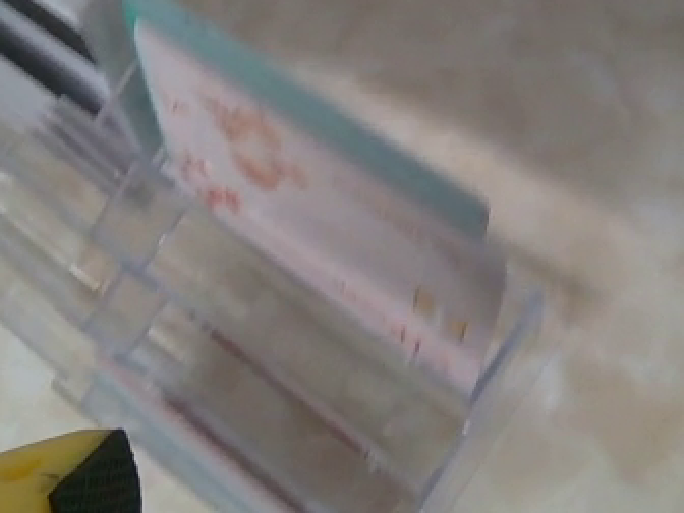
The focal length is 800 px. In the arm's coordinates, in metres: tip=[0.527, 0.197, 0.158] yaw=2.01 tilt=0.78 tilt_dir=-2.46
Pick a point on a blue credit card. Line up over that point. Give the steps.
Blue credit card: at (149, 7)
Spot straight below the gripper: (539, 440)
Error right in the picture: about -0.059 m
Error up in the picture: about 0.081 m
Picture right, in the arm's axes = (cos(yaw), sin(yaw)) = (cos(2.01), sin(2.01)) = (-0.425, 0.905)
Picture up, in the arm's axes = (-sin(yaw), cos(yaw)) = (-0.905, -0.425)
Move = error right * picture right + error up * picture up = -0.059 * (-0.425, 0.905) + 0.081 * (-0.905, -0.425) = (-0.048, -0.088) m
New position = tip + move = (0.527, 0.197) + (-0.048, -0.088) = (0.479, 0.109) m
Length of the move = sqrt((-0.048)^2 + (-0.088)^2) = 0.100 m
Already lined up (within 0.02 m)? 0.100 >= 0.02, so no
